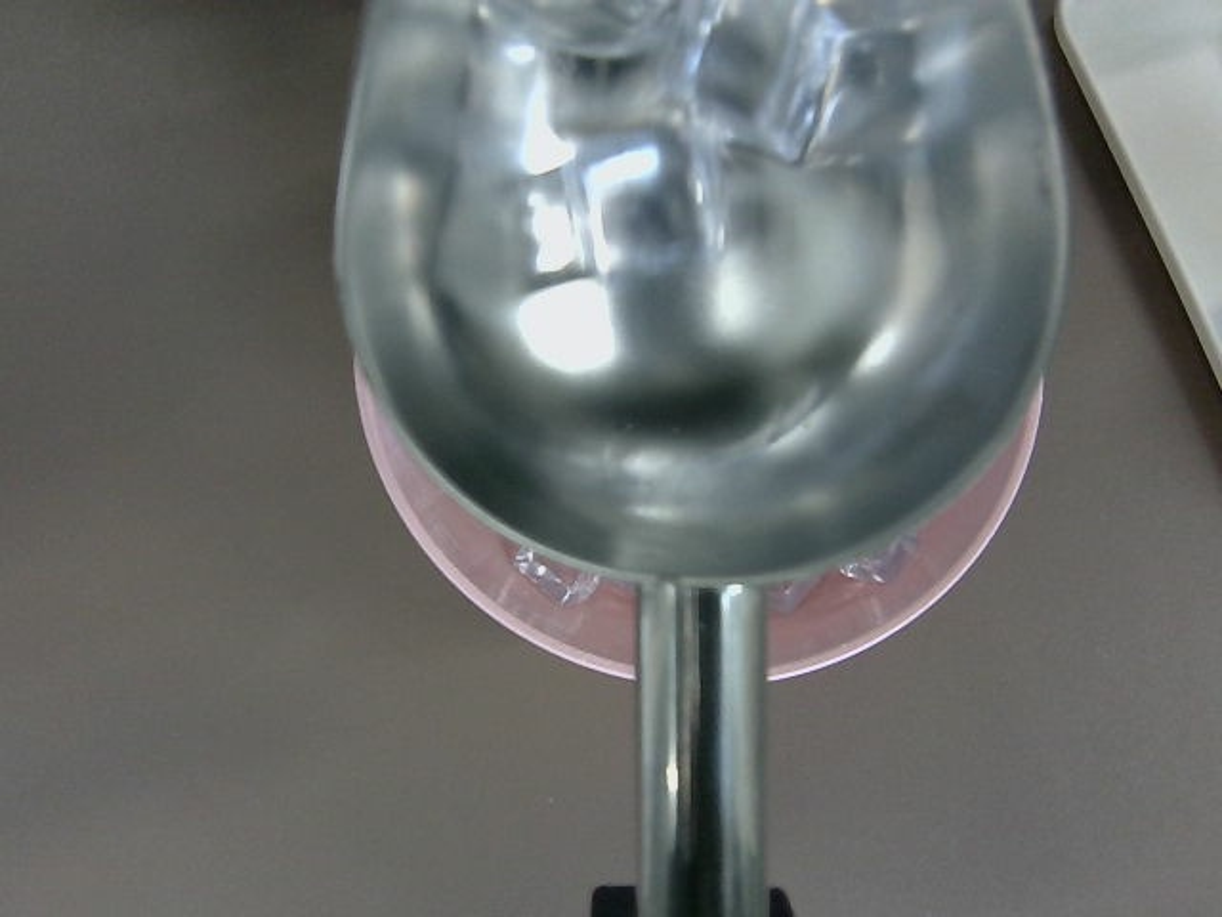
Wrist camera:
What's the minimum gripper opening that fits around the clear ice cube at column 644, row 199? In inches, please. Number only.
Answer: 1.1
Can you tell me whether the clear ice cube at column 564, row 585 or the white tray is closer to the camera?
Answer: clear ice cube
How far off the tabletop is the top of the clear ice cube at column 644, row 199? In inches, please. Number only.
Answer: 8.8
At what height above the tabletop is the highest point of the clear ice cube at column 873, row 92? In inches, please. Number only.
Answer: 8.9
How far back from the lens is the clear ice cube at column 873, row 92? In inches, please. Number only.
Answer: 4.9
